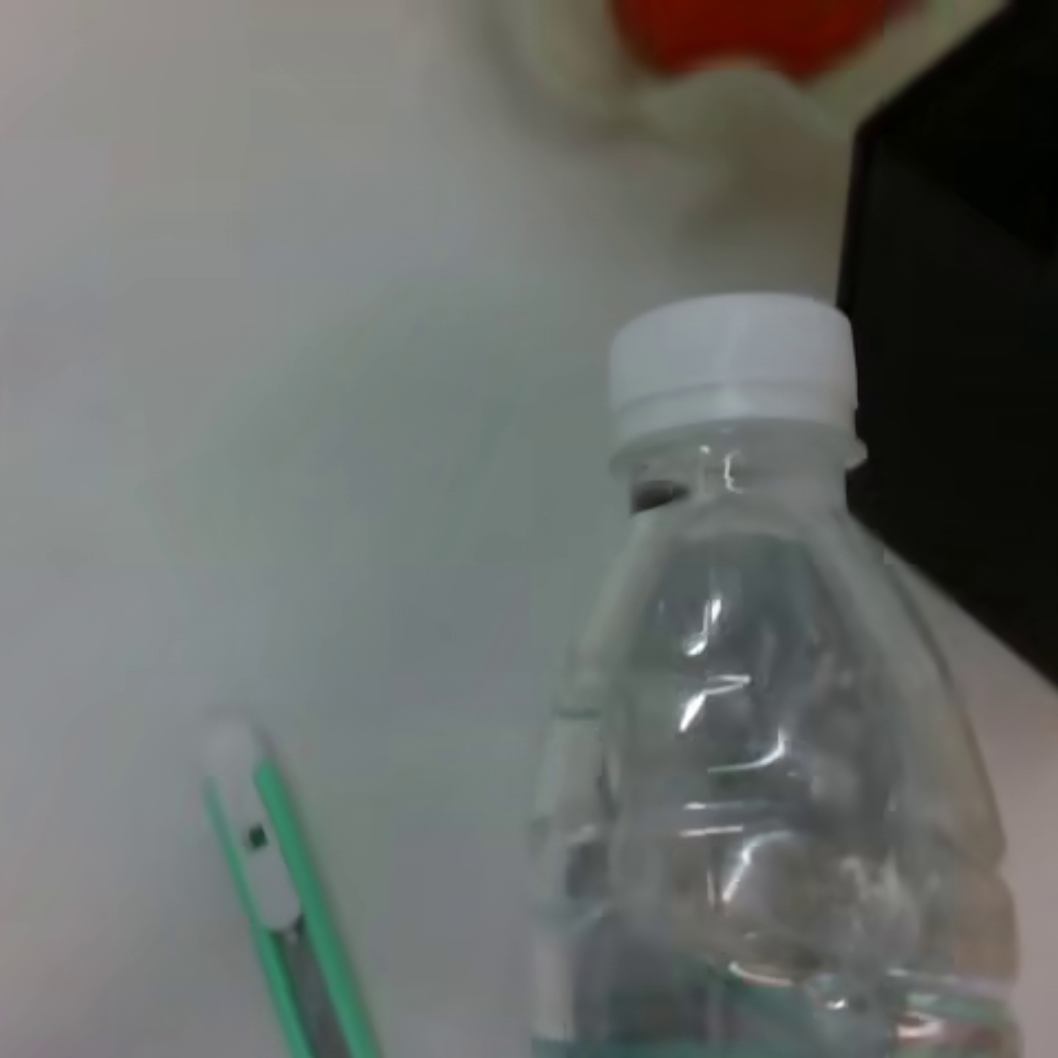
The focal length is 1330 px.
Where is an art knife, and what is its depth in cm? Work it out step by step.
Pixel: (281, 904)
Edge pixels: (242, 908), (317, 882)
Size in pixels = √((317 − 242)² + (908 − 882)²) = 79 px
True size ≈ 1.6 cm
Depth = focal length × true size ÷ size in pixels = 1330 × 1.6 ÷ 79 = 26.9 cm
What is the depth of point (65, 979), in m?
0.28
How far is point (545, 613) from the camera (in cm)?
30.0
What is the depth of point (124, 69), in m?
0.42
